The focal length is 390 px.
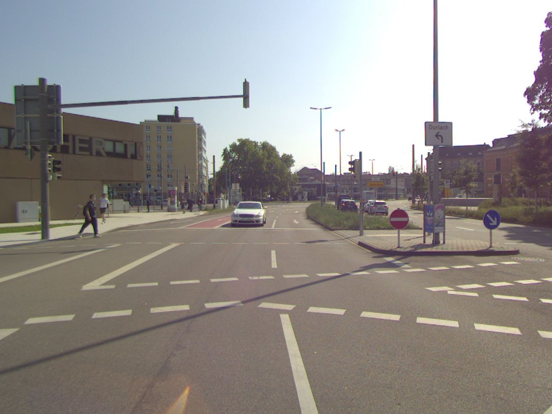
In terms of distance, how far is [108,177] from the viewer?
32.1 meters

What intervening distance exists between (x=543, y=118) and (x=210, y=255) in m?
31.1

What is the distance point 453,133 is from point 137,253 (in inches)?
394

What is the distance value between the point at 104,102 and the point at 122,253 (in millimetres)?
8520

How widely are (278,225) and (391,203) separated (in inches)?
390

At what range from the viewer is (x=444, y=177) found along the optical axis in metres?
43.2

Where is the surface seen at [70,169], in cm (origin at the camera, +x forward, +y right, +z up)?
(2983, -1495, 266)

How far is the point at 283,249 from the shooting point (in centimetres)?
1117

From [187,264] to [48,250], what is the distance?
5.24m

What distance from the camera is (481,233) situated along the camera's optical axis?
1624 cm

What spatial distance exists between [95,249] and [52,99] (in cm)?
869

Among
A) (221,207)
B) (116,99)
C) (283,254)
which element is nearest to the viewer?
(283,254)

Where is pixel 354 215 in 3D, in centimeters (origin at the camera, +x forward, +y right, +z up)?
(1998, 409, -41)

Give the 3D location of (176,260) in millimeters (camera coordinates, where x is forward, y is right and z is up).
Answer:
(9263, -2278, -1192)

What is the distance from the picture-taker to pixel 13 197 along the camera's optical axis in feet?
89.0

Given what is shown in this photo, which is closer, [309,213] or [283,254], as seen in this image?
[283,254]

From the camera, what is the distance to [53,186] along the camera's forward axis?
2896cm

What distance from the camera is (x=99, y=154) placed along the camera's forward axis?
1242 inches

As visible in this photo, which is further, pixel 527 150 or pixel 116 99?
pixel 527 150

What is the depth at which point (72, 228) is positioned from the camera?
19.6m

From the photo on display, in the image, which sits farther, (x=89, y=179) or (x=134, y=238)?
(x=89, y=179)

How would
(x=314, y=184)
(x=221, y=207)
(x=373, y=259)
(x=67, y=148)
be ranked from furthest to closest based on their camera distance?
(x=314, y=184)
(x=221, y=207)
(x=67, y=148)
(x=373, y=259)

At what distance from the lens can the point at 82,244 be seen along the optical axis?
1280cm
